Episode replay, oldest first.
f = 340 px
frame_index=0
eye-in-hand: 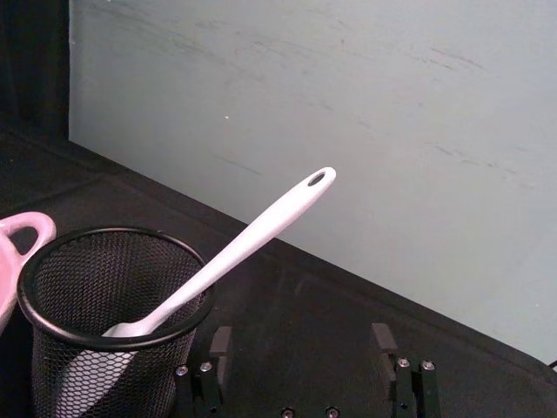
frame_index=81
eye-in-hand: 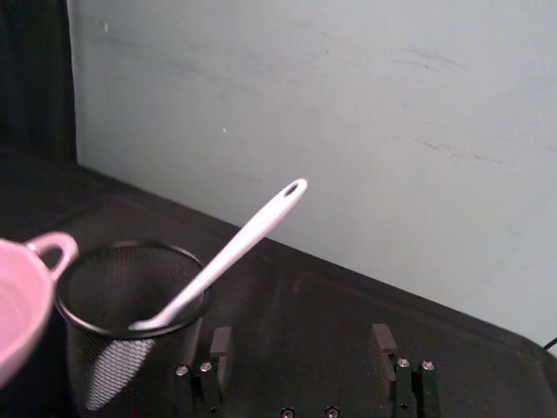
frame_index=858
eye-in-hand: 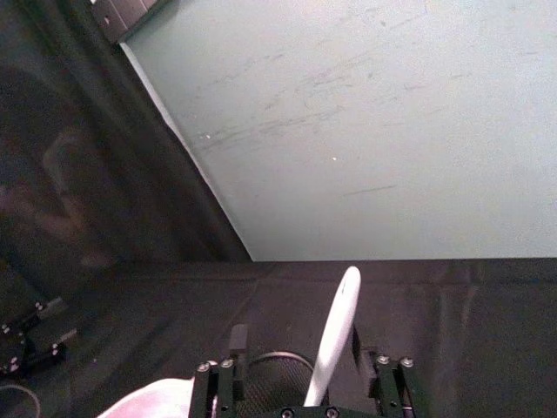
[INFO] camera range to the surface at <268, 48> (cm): 68.4
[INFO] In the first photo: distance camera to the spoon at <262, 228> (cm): 17.9
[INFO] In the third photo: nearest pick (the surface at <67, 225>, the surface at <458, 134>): surface at <458, 134>
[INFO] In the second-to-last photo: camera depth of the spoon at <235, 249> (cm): 21.5
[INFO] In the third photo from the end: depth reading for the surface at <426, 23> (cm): 56.7
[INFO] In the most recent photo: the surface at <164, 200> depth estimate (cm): 96.8
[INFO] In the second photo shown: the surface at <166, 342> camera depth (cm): 18.8
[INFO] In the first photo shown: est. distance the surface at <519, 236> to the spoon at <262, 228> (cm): 65.5
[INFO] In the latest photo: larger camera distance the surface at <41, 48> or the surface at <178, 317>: surface at <41, 48>
